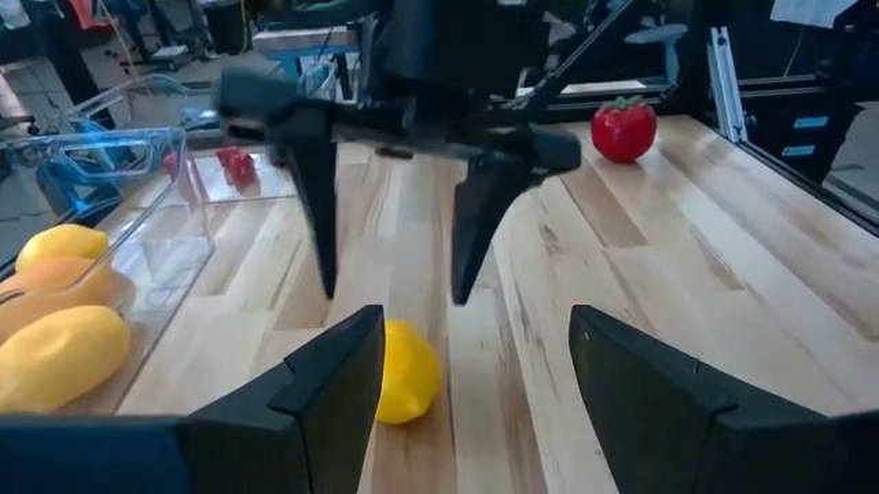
the red tomato near (624, 122) est. width:
66 millimeters
depth at the red tomato near (624, 122):
466 millimeters
the yellow lemon near (69, 240) depth from viewpoint:
334 millimeters
